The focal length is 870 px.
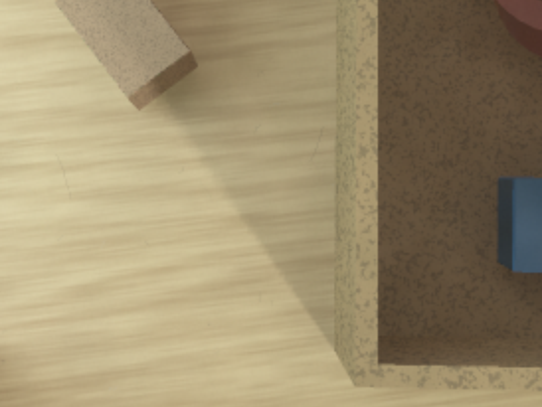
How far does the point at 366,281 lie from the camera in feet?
1.164

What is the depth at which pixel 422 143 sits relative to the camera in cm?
52.6

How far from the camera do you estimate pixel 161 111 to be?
53.5cm

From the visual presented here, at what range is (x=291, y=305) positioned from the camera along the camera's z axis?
1.718 feet

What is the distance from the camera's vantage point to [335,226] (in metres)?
0.525

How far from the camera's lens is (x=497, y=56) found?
53.0 centimetres

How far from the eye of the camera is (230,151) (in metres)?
0.532

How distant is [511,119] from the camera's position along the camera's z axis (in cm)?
52.6

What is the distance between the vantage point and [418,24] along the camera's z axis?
532 mm
